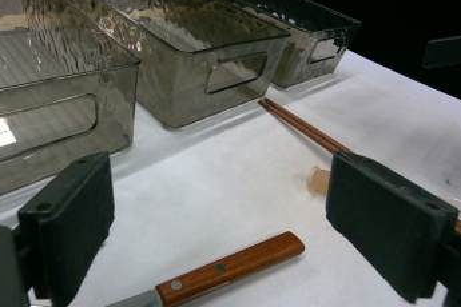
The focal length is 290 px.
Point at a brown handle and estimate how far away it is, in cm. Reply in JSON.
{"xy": [279, 248], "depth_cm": 18.1}
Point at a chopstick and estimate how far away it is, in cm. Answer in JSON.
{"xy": [322, 139], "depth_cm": 29.0}
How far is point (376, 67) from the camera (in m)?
0.510
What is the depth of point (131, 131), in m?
0.230
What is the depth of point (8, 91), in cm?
14.6
